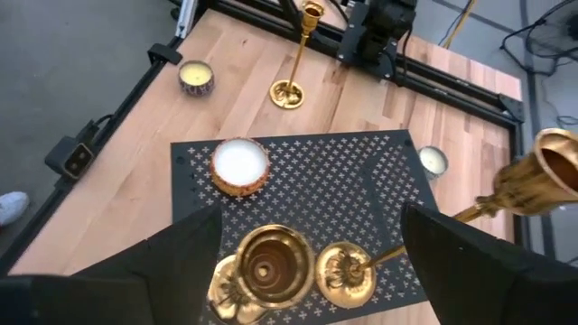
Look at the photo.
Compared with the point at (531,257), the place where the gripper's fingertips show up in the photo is higher.
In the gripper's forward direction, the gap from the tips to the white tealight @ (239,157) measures 19.9 centimeters.
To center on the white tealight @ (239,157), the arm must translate left.
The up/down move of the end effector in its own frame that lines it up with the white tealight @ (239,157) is 4.6 centimeters down.
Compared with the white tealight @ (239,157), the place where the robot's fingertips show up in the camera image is lower.
